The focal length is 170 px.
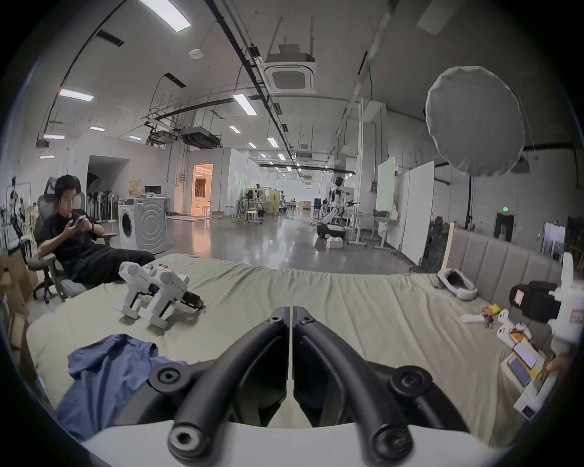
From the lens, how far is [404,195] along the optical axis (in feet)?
10.270

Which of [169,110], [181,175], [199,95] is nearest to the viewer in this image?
[199,95]

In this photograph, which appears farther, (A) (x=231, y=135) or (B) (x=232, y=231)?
(A) (x=231, y=135)

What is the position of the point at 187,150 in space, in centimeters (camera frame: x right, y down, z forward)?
(-453.0, -361.6, 603.6)

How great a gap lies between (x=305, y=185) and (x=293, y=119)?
2.816 metres

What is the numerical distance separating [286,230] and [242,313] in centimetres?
447.1

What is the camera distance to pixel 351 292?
0.754m

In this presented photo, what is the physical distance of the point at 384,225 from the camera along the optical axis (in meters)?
4.051

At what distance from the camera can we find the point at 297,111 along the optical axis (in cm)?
563.4

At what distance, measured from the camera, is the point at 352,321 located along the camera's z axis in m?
0.537

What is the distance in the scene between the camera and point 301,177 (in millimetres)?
6858

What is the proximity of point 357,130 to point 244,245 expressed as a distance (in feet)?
19.799

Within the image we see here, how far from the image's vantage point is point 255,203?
6456 mm

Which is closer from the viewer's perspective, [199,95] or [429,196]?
[429,196]

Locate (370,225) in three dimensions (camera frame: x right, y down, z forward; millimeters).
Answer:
(2471, -283, 5079)

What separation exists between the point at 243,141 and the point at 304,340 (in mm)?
8244

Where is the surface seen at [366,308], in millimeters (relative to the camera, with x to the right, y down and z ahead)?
(302, 299, 619)

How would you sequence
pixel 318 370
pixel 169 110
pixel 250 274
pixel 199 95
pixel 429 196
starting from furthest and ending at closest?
pixel 169 110, pixel 199 95, pixel 429 196, pixel 250 274, pixel 318 370

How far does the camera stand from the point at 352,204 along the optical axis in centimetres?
400.0

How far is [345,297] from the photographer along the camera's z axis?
70.4 cm

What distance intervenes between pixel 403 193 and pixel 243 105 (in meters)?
4.501

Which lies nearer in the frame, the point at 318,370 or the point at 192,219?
the point at 318,370

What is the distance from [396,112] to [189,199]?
889.5cm
